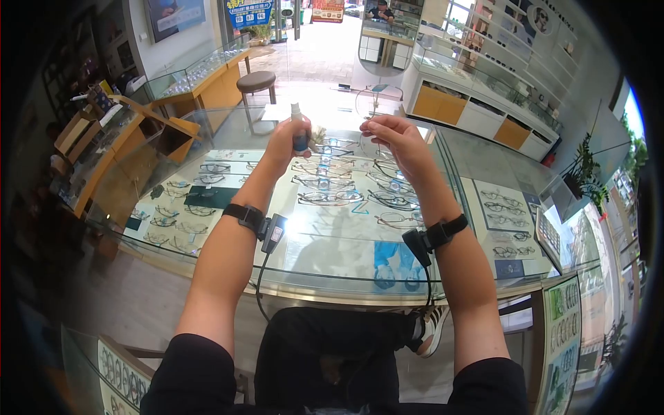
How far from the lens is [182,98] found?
1555 mm

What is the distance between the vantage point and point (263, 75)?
145.2 cm

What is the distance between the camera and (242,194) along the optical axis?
334 millimetres

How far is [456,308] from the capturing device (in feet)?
0.91

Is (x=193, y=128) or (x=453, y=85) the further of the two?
(x=453, y=85)

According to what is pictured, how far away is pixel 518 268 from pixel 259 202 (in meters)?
0.93

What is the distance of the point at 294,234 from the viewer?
622 millimetres

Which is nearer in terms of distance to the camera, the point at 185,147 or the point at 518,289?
the point at 185,147

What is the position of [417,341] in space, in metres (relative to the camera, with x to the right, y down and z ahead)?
(0.275, 0.405, 0.543)

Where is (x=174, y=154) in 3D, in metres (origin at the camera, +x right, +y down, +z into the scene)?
(-0.465, -0.174, 0.488)

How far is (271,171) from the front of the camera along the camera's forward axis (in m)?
0.35

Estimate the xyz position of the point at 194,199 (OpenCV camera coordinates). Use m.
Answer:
(-0.496, -0.051, 0.658)

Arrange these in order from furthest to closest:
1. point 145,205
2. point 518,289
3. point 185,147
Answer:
point 145,205, point 518,289, point 185,147

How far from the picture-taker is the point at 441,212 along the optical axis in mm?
302

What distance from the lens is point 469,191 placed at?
2.462 ft

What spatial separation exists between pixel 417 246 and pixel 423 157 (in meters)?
0.15

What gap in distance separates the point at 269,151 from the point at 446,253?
0.34m

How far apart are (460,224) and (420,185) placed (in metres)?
0.09

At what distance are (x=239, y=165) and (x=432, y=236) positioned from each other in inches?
27.34

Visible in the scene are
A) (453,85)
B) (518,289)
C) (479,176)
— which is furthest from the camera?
(453,85)

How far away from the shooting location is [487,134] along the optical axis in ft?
6.44

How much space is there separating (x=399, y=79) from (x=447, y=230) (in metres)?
2.30

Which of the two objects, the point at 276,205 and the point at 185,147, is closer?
the point at 185,147
